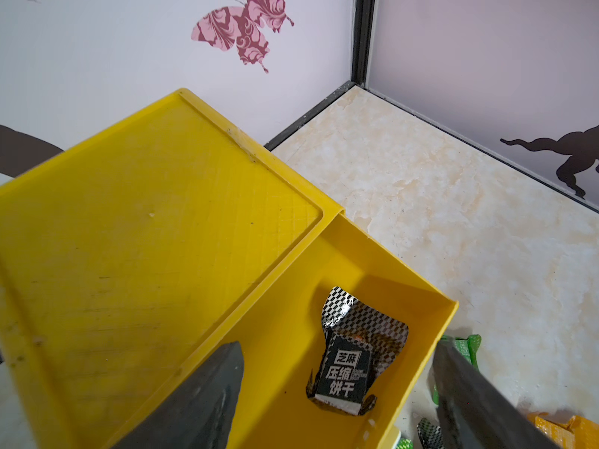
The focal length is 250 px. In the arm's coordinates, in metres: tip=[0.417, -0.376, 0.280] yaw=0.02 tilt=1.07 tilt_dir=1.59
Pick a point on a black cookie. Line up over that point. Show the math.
Black cookie: at (345, 373)
Where the gripper would land: (333, 375)
Error right in the image ≈ 0.008 m
Error up in the image ≈ 0.001 m
Image right, in the arm's axes = (cos(yaw), sin(yaw)) = (cos(0.02), sin(0.02)) = (1.000, 0.020)
Image up, in the arm's axes = (-sin(yaw), cos(yaw)) = (-0.020, 1.000)
Move = error right · image right + error up · image up = 0.008 · (1.000, 0.020) + 0.001 · (-0.020, 1.000) = (0.008, 0.001) m
New position = tip + move = (0.417, -0.376) + (0.008, 0.001) = (0.425, -0.375) m
Distance to move = √(0.008² + 0.001²) = 0.008 m
Lined up before the move (within 0.02 m)? 0.008 < 0.02, so yes
